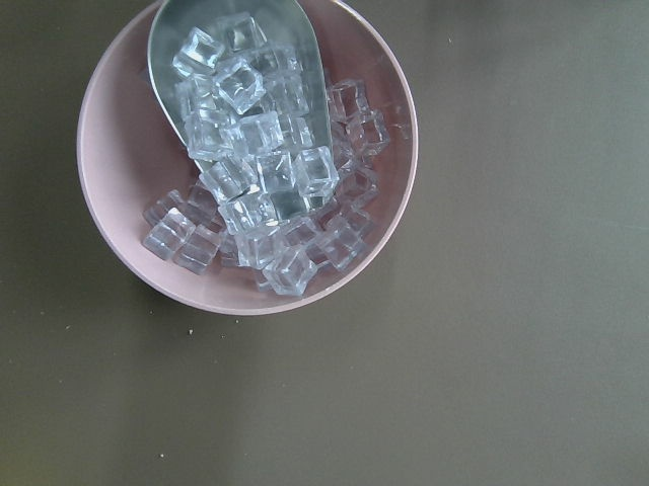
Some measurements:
> Can you tell if the spot at (486, 290) is more than 85 cm away from the camera? Answer yes or no.
No
> Can you tell how far the spot at (524, 174) is from the camera? [cm]
36.5
> What's the spatial distance between the spot at (169, 186) and the spot at (486, 290)? [cm]
25.3
> distance camera the spot at (89, 67)
[cm]
37.5
> Out of the spot at (169, 186) and the spot at (328, 243), which one is the farther away?
spot at (169, 186)
> Distance from camera to the spot at (203, 468): does it exceed 26 cm? Answer yes or no.
Yes
> Tell me how far it is between the spot at (524, 174) and the spot at (411, 15). [cm]
15.3
